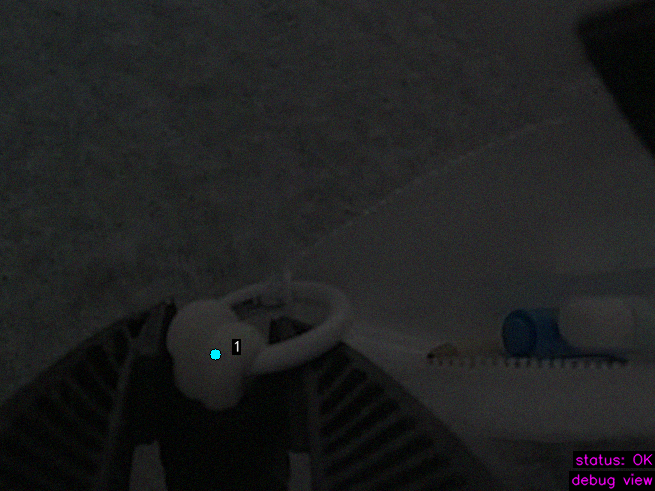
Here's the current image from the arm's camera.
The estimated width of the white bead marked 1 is 1.3 centimeters.
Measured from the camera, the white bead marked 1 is 11.4 centimeters away.
